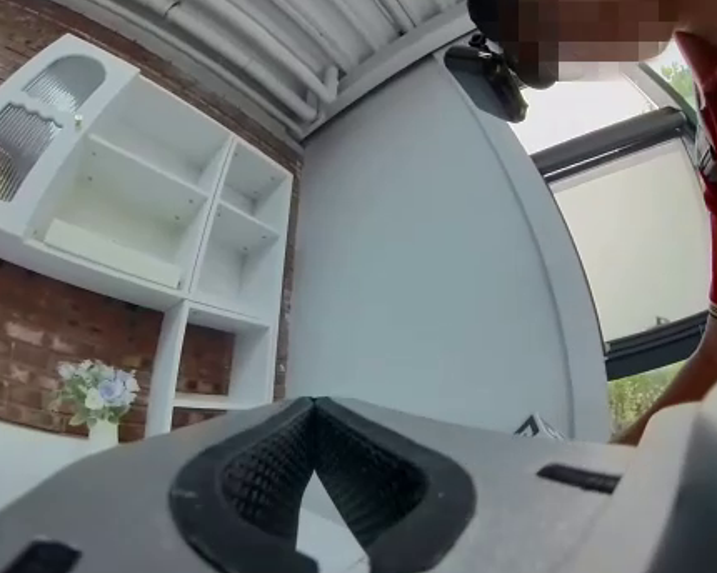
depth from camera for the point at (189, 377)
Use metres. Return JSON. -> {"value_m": 0.762}
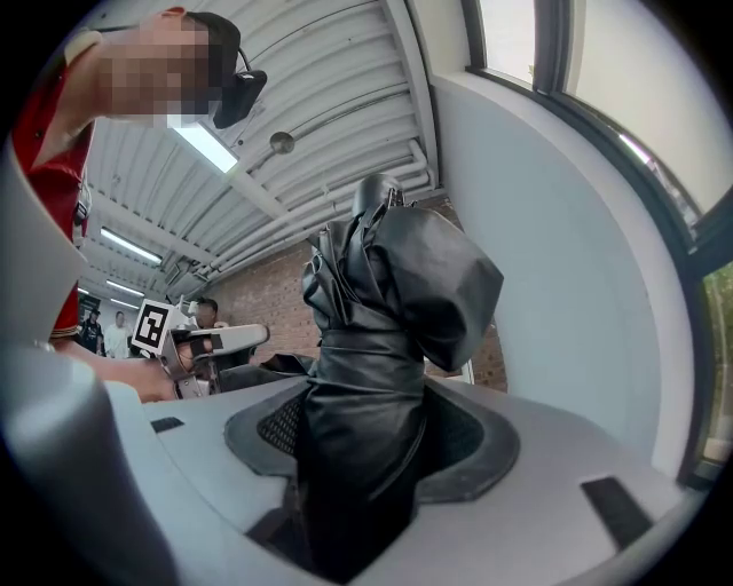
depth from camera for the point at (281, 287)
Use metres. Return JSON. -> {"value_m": 2.151}
